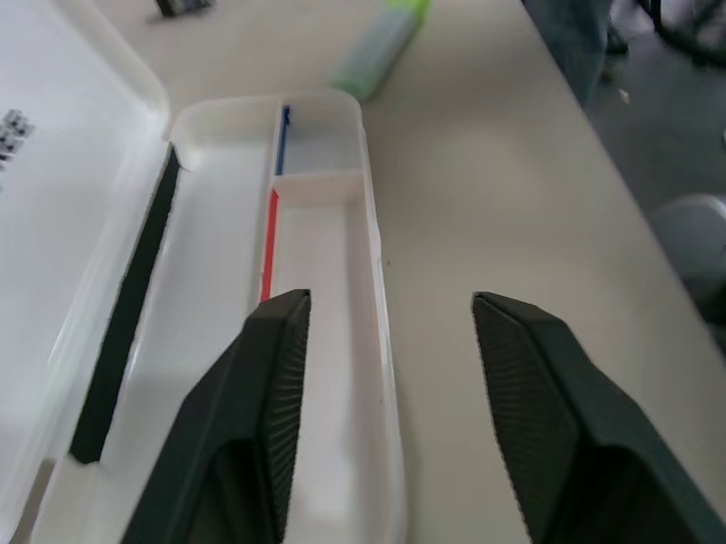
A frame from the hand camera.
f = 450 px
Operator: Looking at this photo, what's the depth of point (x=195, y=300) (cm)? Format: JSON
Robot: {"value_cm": 16.4}
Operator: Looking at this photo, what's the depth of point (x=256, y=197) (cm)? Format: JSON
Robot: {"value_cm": 19.2}
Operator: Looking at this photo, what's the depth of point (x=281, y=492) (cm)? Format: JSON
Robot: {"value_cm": 6.6}
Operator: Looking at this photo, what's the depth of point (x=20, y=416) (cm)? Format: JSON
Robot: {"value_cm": 11.8}
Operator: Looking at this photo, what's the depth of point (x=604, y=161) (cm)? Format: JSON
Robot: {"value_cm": 20.2}
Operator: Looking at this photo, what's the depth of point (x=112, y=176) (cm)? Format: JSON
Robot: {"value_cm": 16.6}
